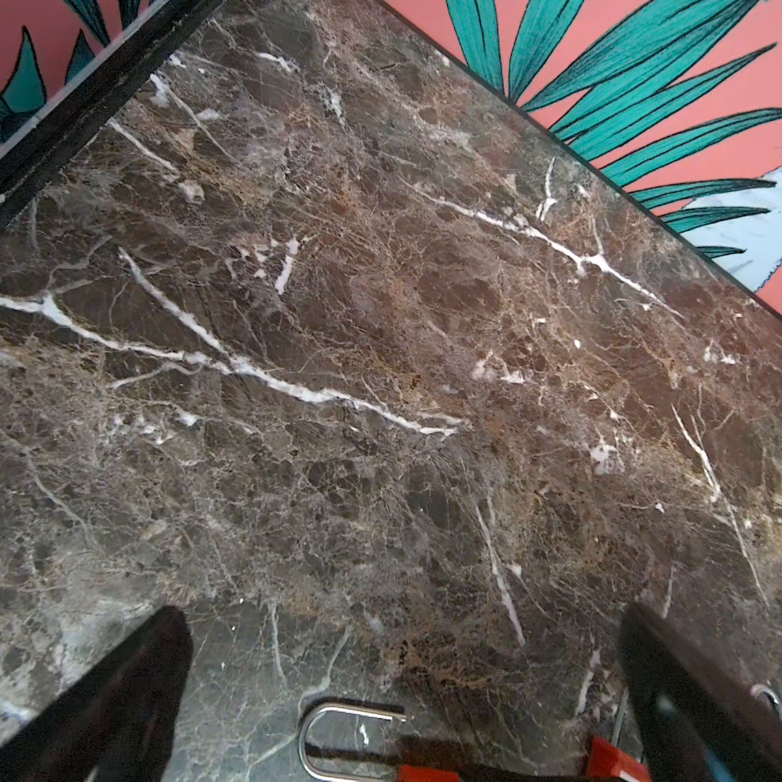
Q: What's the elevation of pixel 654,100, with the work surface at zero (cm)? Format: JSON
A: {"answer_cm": 5.5}
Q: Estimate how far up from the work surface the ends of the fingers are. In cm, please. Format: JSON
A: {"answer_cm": 16.6}
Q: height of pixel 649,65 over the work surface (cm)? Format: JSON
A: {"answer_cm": 7.1}
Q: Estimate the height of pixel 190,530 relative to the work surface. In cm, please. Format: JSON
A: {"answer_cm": 0.0}
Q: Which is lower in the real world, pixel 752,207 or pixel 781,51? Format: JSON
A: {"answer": "pixel 752,207"}
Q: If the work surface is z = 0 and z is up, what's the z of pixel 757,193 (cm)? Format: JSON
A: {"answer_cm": 5.2}
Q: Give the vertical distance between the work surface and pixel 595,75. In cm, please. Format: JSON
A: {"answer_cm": 4.1}
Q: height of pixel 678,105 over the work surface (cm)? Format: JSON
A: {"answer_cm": 6.4}
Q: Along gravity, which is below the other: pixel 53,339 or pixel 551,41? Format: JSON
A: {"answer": "pixel 53,339"}
